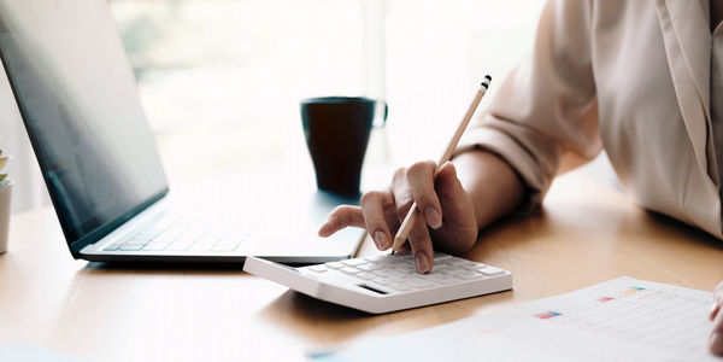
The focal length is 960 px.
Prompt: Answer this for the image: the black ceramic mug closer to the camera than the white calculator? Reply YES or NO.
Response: NO

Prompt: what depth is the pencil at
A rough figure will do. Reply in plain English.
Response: That's 74 cm.

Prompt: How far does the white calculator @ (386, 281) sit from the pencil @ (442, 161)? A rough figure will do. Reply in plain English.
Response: roughly 12 cm

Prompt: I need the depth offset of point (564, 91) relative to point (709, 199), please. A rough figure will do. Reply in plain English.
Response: Point (564, 91) is 18 cm farther back.

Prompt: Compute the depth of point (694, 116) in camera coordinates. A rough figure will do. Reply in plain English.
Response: That's 80 cm.

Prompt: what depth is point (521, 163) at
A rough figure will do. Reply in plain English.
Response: Looks like 94 cm.

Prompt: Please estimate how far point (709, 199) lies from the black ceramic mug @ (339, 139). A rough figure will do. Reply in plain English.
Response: 38 cm

